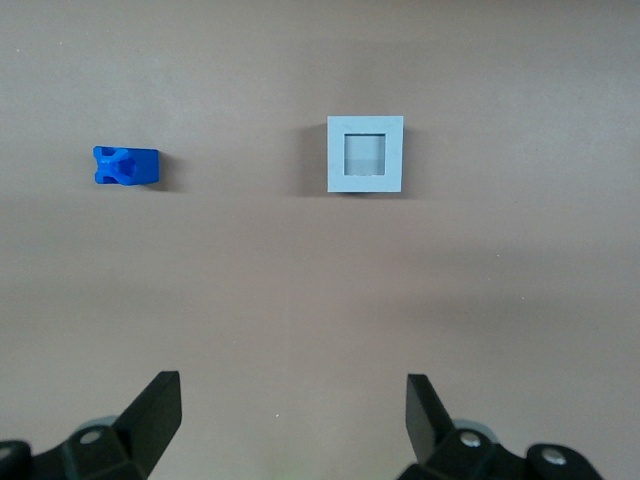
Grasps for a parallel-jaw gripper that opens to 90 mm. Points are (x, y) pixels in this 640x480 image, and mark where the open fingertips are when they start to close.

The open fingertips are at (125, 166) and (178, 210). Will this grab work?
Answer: No

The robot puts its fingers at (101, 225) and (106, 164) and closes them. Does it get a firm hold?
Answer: No

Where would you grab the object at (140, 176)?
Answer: [[118, 197], [123, 134]]

